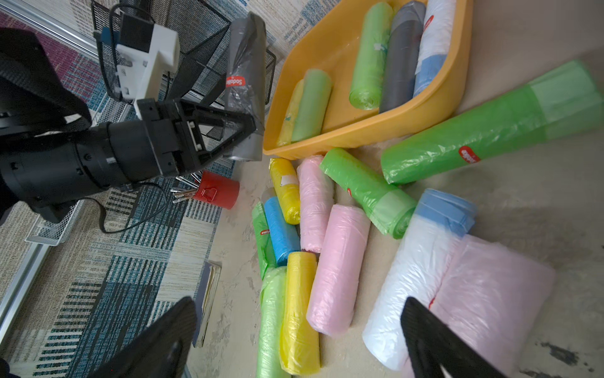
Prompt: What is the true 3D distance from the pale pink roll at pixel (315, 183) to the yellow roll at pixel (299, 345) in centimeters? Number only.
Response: 19.9

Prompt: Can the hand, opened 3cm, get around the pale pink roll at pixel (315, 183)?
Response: no

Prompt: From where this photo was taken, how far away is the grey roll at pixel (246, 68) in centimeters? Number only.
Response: 24.7

